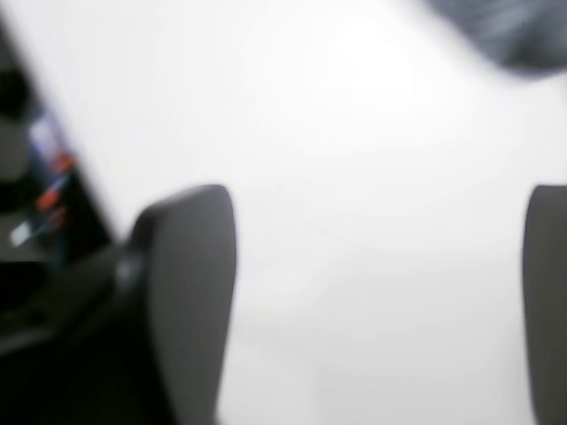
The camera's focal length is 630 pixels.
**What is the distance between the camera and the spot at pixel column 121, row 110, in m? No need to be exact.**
It's roughly 0.40 m from the lens.

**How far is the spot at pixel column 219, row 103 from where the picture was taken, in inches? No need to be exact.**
About 13 in from the camera.

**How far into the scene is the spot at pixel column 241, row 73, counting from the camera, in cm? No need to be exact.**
Its depth is about 30 cm.

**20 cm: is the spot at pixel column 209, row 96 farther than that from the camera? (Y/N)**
Y

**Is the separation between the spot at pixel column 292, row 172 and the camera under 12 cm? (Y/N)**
N

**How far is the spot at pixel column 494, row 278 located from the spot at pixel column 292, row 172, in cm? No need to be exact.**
The distance is about 11 cm.

